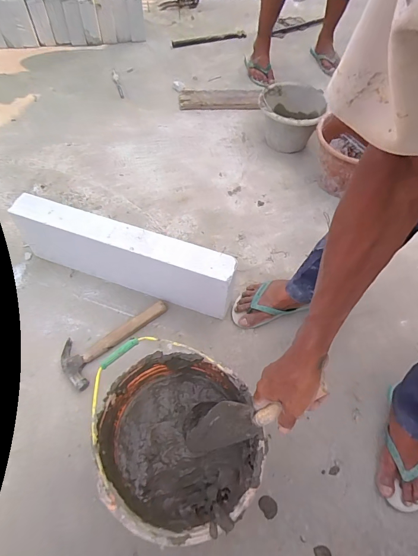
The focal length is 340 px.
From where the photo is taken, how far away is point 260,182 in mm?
1227

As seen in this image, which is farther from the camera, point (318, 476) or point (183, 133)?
point (183, 133)

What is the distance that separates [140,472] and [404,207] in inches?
23.96

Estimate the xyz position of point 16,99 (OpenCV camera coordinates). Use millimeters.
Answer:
(-826, -770, 1450)

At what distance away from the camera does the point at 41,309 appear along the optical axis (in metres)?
0.912

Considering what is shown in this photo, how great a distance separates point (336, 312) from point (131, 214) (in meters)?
0.869

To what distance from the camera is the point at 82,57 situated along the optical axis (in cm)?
164.6

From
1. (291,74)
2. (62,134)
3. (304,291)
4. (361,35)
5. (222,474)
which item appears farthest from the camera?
(291,74)

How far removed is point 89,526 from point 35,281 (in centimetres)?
61.8

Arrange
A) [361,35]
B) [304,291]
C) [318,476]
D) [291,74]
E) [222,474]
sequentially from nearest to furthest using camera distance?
[361,35], [222,474], [318,476], [304,291], [291,74]

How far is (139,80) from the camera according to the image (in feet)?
5.103

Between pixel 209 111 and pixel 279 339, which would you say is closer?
pixel 279 339

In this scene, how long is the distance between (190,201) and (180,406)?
2.319ft

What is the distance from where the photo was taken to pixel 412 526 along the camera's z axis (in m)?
0.709

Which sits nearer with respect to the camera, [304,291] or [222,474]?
[222,474]

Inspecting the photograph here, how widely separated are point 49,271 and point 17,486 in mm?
537

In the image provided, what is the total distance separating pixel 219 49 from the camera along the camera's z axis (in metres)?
1.732

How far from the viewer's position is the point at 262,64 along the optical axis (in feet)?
5.072

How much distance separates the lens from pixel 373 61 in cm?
23.9

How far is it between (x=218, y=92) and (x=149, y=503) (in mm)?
1497

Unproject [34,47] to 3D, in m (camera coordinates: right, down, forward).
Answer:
(-0.886, -1.172, 1.714)

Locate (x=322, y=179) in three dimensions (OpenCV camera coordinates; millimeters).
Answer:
(400, -350, 1198)

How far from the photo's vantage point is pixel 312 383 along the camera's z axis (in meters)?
0.427
